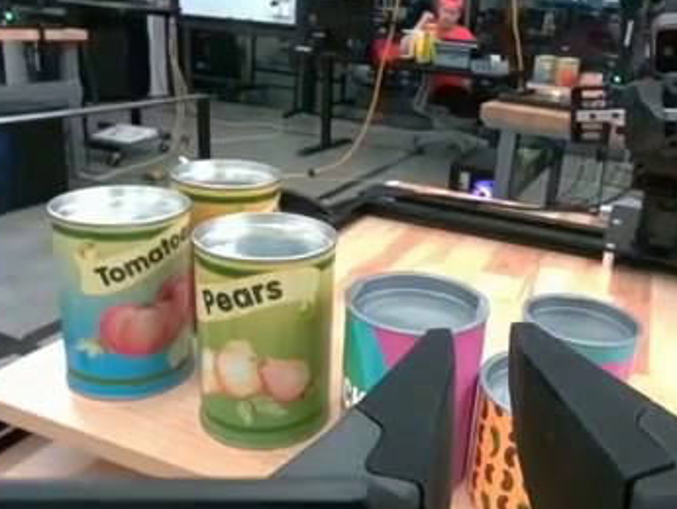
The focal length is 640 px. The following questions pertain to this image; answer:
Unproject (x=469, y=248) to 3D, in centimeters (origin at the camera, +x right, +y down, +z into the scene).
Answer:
(15.0, -0.7, 70.8)

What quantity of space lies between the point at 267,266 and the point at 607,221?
2.107ft

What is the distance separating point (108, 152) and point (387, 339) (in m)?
3.992

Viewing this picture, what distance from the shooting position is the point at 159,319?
1.153 ft

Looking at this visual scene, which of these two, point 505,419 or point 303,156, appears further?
point 303,156

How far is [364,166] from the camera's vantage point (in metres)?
3.512

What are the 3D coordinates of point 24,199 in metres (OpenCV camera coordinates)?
(-1.721, -0.307, 3.754)

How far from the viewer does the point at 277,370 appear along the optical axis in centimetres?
30.7

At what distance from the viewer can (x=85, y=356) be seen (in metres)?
0.352

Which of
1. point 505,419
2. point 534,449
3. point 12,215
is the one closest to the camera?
point 534,449

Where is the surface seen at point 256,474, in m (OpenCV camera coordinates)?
(-0.037, 0.101, 0.301)

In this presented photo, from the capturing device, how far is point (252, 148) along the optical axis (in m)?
3.852

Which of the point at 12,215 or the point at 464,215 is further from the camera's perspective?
the point at 12,215

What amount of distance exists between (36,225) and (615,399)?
3899 millimetres

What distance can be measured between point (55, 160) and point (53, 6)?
0.843m

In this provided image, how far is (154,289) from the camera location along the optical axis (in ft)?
1.123

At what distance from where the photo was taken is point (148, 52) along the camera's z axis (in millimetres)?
4444

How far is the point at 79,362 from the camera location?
0.355 m

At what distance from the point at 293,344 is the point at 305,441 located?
5.9 centimetres

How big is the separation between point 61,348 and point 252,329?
0.163m

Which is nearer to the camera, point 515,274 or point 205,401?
point 205,401

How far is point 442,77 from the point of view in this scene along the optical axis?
3025mm

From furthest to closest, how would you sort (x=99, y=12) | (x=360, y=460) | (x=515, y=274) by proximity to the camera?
(x=99, y=12) > (x=515, y=274) > (x=360, y=460)
